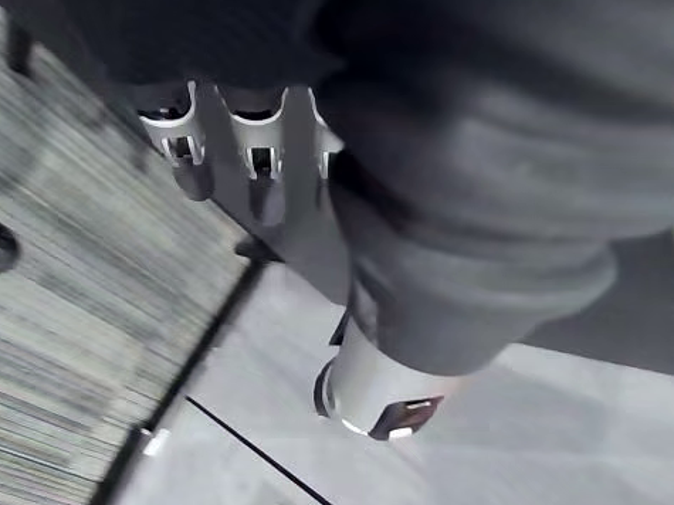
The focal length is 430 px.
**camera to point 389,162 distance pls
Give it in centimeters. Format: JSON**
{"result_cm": 6.3}

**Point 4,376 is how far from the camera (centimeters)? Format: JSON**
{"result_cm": 63.3}

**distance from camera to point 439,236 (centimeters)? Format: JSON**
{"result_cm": 6.8}

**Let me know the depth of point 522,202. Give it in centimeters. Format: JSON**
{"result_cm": 5.9}

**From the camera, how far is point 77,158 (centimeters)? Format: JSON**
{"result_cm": 65.0}

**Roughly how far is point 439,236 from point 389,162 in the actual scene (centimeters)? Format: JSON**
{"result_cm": 1.4}

